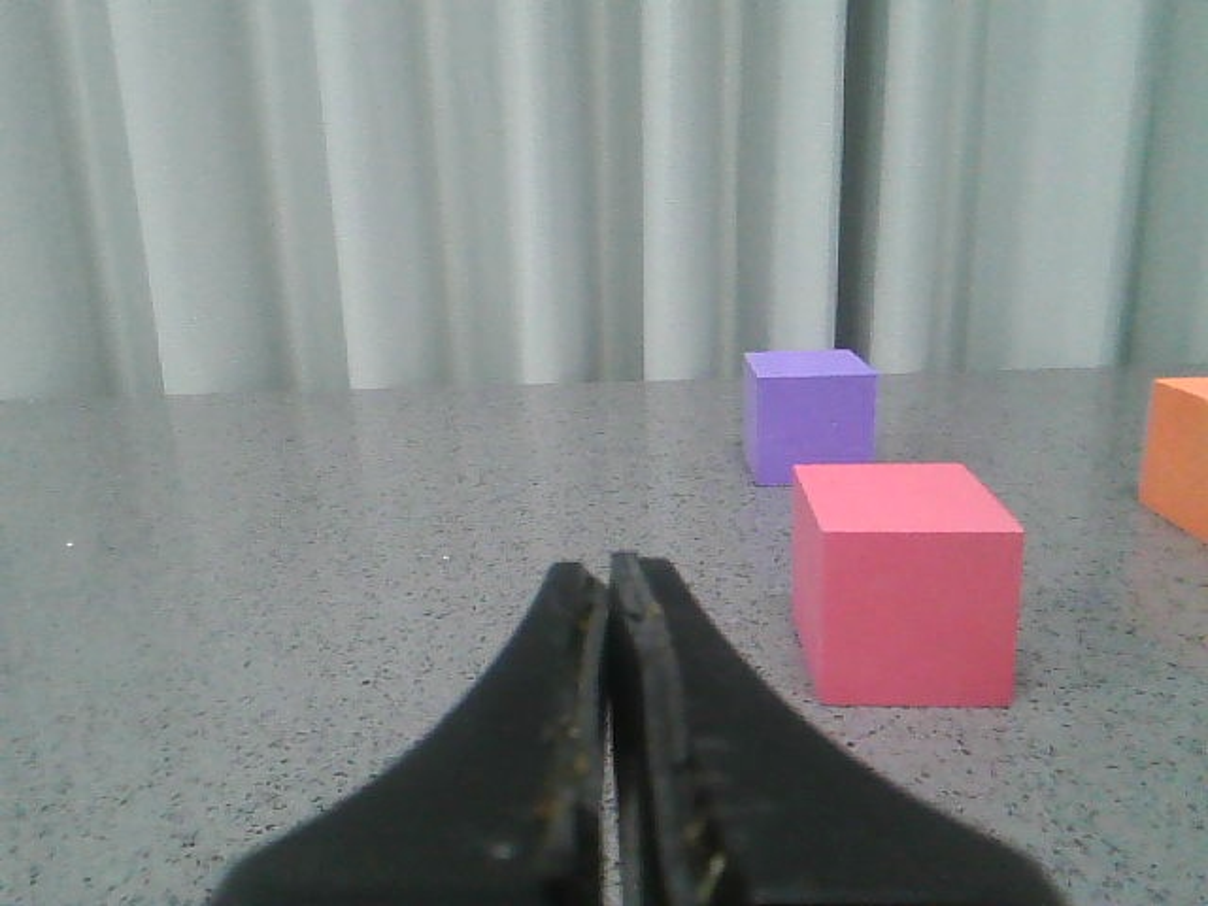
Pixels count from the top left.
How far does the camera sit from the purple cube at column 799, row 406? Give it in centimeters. 47.7 centimetres
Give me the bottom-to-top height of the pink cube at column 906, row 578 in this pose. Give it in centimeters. 6.1 centimetres
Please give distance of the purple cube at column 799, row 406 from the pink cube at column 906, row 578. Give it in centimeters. 20.1 centimetres
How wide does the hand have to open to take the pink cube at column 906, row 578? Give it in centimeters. 7.5 centimetres
